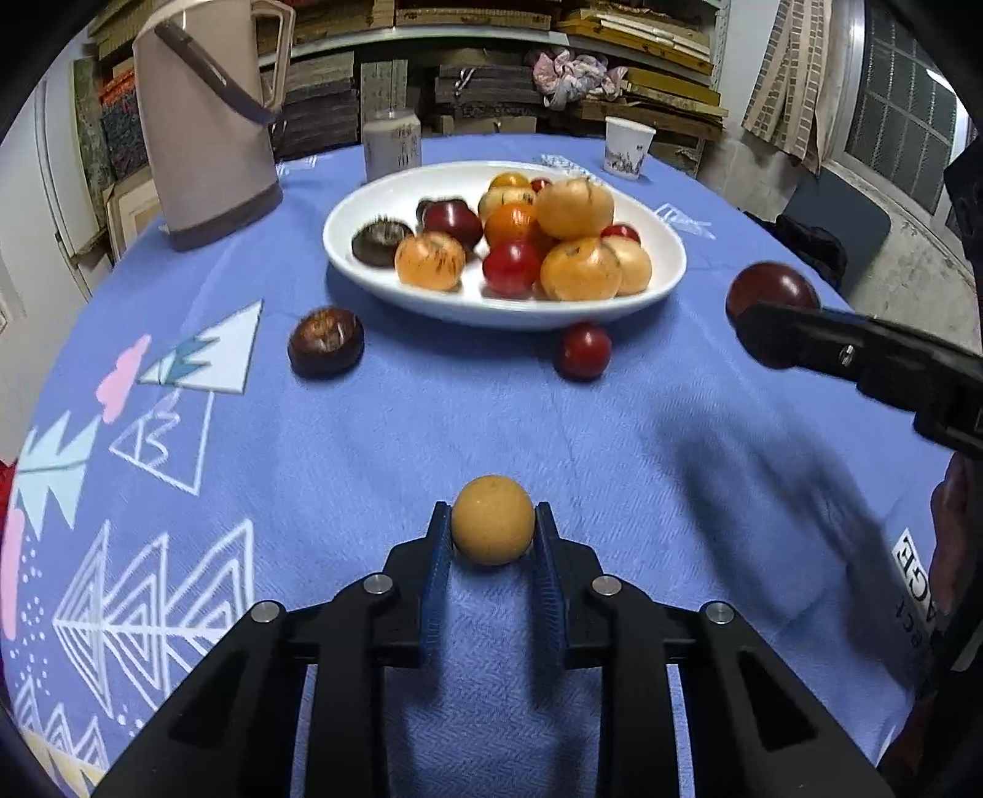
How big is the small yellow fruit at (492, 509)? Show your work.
Actual size ≈ 2.8 cm
Edges: (492, 475), (492, 566)
Size in pixels = 566 - 475 = 91 px
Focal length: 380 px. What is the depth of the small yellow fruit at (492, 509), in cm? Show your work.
Distance = focal length * actual size / size in pixels = 380 * 2.8 / 91 = 11.7 cm
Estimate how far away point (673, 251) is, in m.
0.230
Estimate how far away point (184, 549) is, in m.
0.119
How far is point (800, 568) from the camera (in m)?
0.126
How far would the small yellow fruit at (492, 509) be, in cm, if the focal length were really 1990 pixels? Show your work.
Distance = focal length * actual size / size in pixels = 1990 * 2.8 / 91 = 61.2 cm
